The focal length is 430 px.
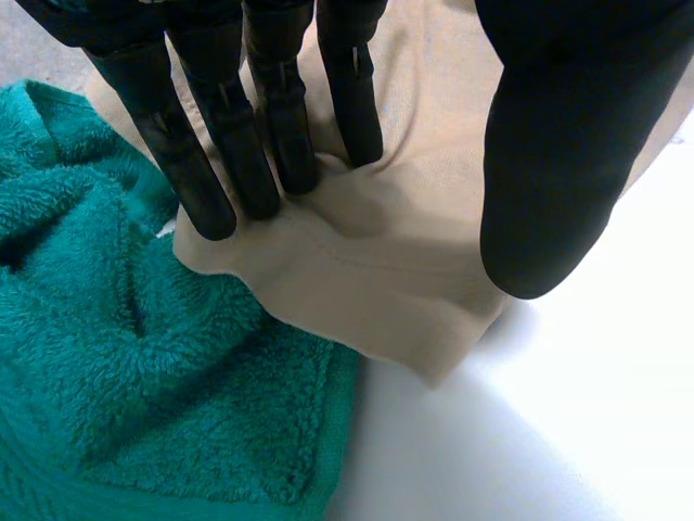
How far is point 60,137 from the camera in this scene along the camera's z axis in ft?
0.710

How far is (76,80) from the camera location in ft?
1.912

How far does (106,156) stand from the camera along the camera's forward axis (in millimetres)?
231

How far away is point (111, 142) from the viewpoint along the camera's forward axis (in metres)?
0.232

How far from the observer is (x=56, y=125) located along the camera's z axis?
0.716 ft

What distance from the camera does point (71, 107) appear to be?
0.228 m

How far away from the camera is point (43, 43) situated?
1.805 feet

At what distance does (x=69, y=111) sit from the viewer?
8.94 inches

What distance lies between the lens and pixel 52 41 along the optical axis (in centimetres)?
55.6
